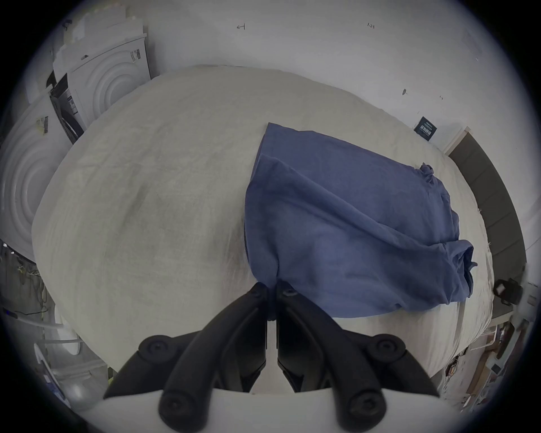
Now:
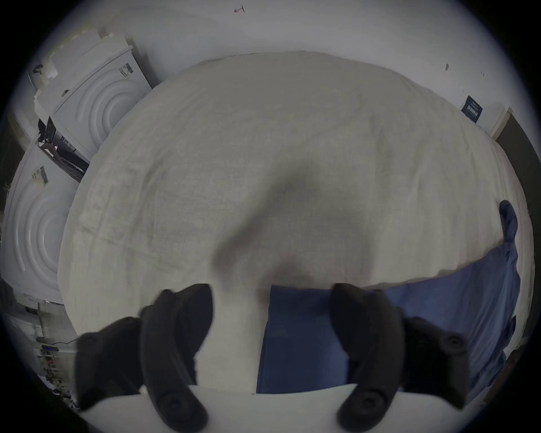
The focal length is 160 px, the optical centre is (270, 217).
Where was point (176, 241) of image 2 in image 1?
[177, 157]
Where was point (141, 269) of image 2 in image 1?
[145, 174]
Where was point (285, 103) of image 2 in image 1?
[254, 103]
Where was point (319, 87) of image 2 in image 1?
[280, 97]
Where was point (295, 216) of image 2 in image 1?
[247, 149]
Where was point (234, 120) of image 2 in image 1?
[221, 108]
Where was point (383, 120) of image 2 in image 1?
[316, 118]
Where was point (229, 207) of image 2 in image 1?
[213, 143]
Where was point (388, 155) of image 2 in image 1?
[310, 133]
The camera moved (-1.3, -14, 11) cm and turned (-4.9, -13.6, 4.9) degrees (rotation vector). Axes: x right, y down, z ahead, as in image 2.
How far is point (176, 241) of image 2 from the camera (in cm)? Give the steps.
Same point in image 1: (177, 157)
Lens distortion: too large to triangulate
Estimated depth ≈ 15.1 cm
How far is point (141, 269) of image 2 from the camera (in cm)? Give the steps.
Same point in image 1: (145, 174)
Lens distortion: too large to triangulate
Estimated depth ≈ 14.3 cm
